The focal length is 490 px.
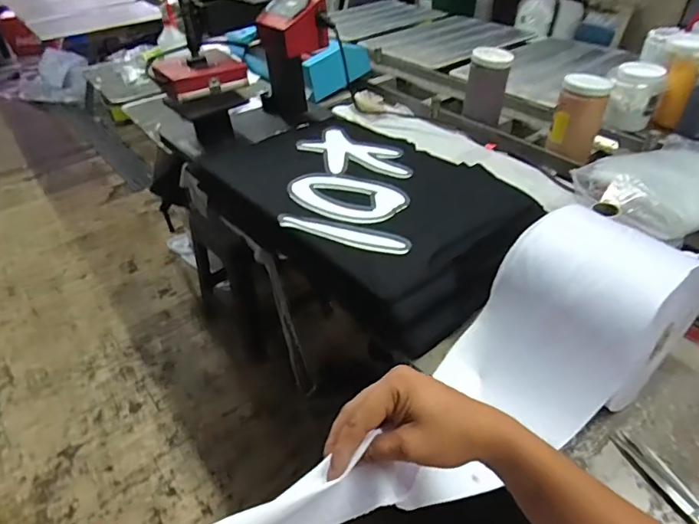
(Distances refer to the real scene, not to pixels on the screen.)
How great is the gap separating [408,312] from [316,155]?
1.541 ft

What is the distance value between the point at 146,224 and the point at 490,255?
1.953 metres

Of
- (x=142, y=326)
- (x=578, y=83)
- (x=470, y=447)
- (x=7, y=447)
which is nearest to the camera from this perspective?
(x=470, y=447)

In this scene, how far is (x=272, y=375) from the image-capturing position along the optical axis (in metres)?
1.551

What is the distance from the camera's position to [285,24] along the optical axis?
3.215 feet

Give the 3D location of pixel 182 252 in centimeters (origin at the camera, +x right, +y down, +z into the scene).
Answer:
(-71.6, -4.1, 210.2)

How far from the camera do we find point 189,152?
1.112m

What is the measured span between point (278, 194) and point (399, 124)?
500mm

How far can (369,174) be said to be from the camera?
0.895 meters

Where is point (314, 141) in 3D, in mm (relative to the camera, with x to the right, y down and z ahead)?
(-72, -249, 1009)

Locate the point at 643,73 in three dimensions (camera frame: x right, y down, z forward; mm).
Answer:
(653, -420, 1087)

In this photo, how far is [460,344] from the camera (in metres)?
0.616

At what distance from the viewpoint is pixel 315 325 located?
62.31 inches

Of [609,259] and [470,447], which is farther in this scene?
[609,259]

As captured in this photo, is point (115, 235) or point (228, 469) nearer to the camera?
point (228, 469)

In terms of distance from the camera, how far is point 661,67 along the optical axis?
1085 mm

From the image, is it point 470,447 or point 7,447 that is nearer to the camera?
point 470,447

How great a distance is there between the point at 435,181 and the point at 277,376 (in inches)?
36.50

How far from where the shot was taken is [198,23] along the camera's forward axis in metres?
1.006

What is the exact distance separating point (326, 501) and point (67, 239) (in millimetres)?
2276

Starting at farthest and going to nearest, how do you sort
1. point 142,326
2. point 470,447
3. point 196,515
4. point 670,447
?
point 142,326, point 196,515, point 670,447, point 470,447

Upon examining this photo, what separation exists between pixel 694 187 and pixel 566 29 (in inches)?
45.48

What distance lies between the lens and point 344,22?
208.7 cm
